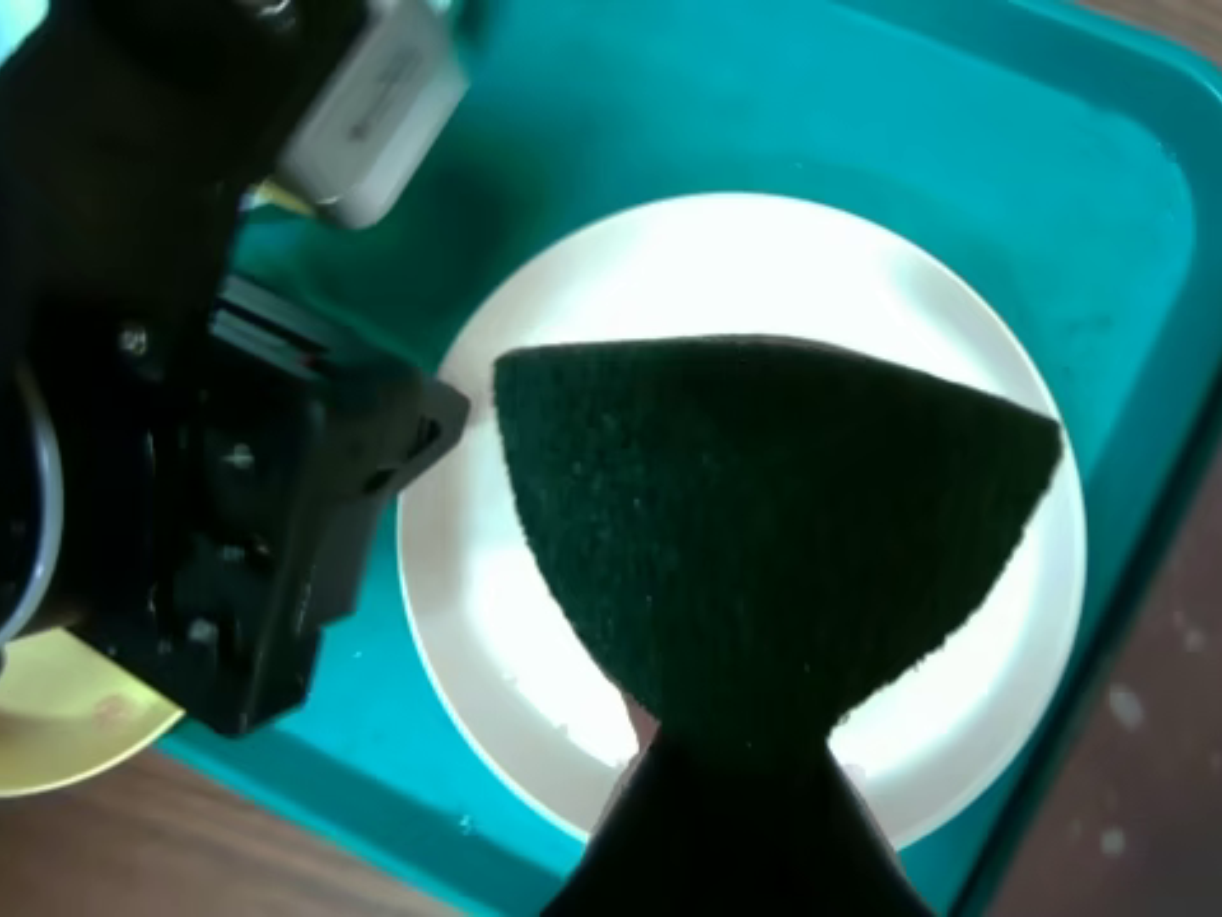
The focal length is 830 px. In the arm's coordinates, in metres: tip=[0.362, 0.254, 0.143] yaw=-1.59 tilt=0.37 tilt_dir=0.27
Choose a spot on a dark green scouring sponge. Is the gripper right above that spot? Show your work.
Dark green scouring sponge: at (780, 492)
Going straight down, the gripper lands at: (793, 540)
Error right in the picture ≈ 0.006 m
Error up in the picture ≈ 0.033 m
Picture right, in the arm's axes = (cos(yaw), sin(yaw)) = (cos(-1.59), sin(-1.59)) = (-0.019, -1.000)
Picture up, in the arm's axes = (-sin(yaw), cos(yaw)) = (1.000, -0.019)
Move = error right · picture right + error up · picture up = 0.006 · (-0.019, -1.000) + 0.033 · (1.000, -0.019) = (0.033, -0.007) m
Target = tip + move = (0.362, 0.254) + (0.033, -0.007) = (0.395, 0.247) m
Distance to move = √(0.033² + (-0.007)²) = 0.034 m
Lined up (within 0.02 m)? 0.034 ≥ 0.02, so no
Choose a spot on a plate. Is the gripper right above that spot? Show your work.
Plate: at (706, 263)
Going straight down, the gripper lands at: (793, 540)
Error right in the picture ≈ -0.026 m
Error up in the picture ≈ 0.079 m
Picture right, in the arm's axes = (cos(yaw), sin(yaw)) = (cos(-1.59), sin(-1.59)) = (-0.019, -1.000)
Picture up, in the arm's axes = (-sin(yaw), cos(yaw)) = (1.000, -0.019)
Move = error right · picture right + error up · picture up = -0.026 · (-0.019, -1.000) + 0.079 · (1.000, -0.019) = (0.079, 0.024) m
Target = tip + move = (0.362, 0.254) + (0.079, 0.024) = (0.441, 0.278) m
Distance to move = √(0.079² + 0.024²) = 0.083 m
Lined up (within 0.02 m)? 0.083 ≥ 0.02, so no
